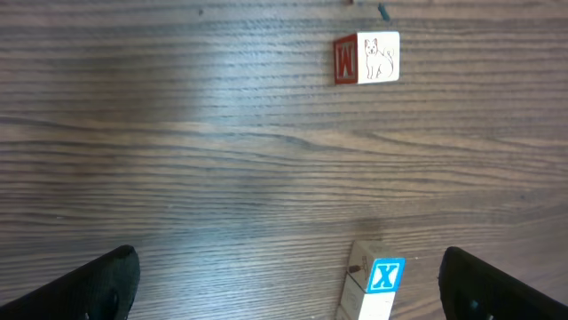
The sideways correction needed to align the end effector with the block at (x=367, y=50) is 0.050 metres to the right.
Counting only the direction the gripper points, the block at (x=367, y=50) is ahead of the jaw tips by 0.115 metres.
In the wrist camera image, the vertical offset of the block at (x=367, y=50) from the gripper's pointing line is 0.056 metres up.
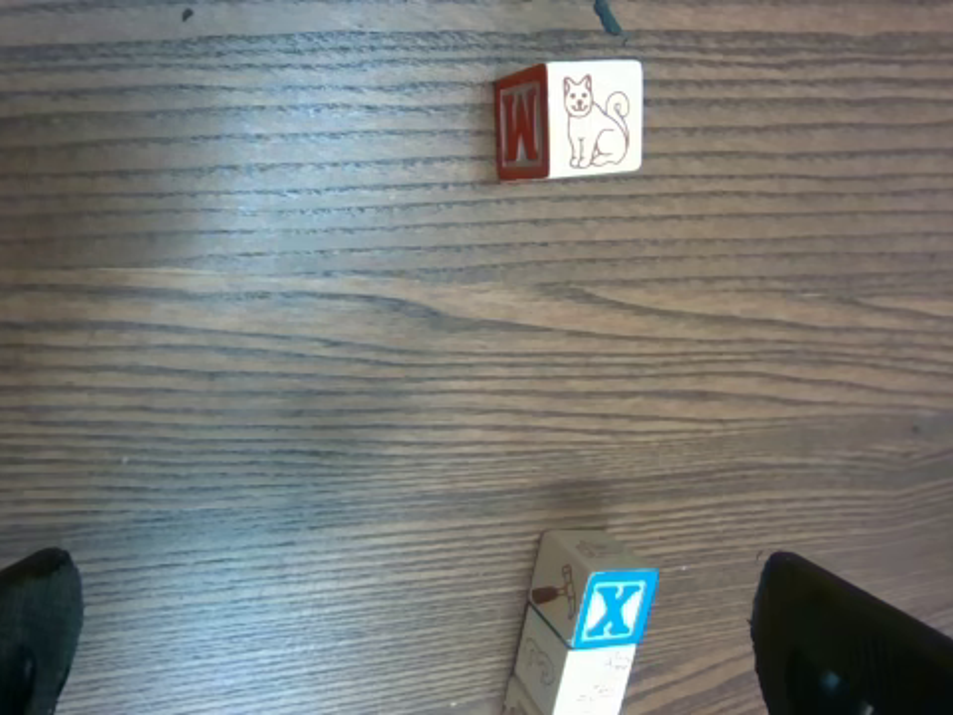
The sideways correction needed to align the end effector with the block at (x=566, y=102) is 0.042 metres to the right.
Counting only the direction the gripper points, the block at (x=566, y=102) is ahead of the jaw tips by 0.113 metres.
In the wrist camera image, the vertical offset of the block at (x=566, y=102) from the gripper's pointing line is 0.058 metres up.
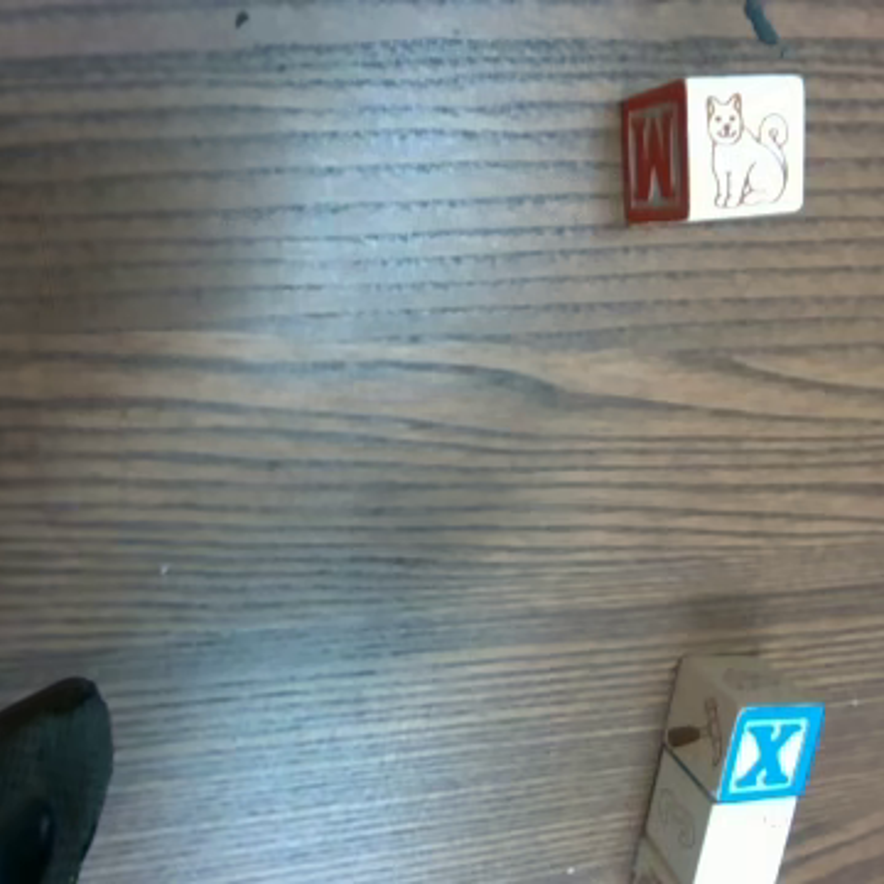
The sideways correction needed to align the end effector with the red-faced block at (x=654, y=160) is 0.033 metres to the right.
Counting only the direction the gripper points, the red-faced block at (x=654, y=160) is ahead of the jaw tips by 0.124 metres.
In the wrist camera image, the vertical offset of the red-faced block at (x=654, y=160) from the gripper's pointing line is 0.050 metres up.
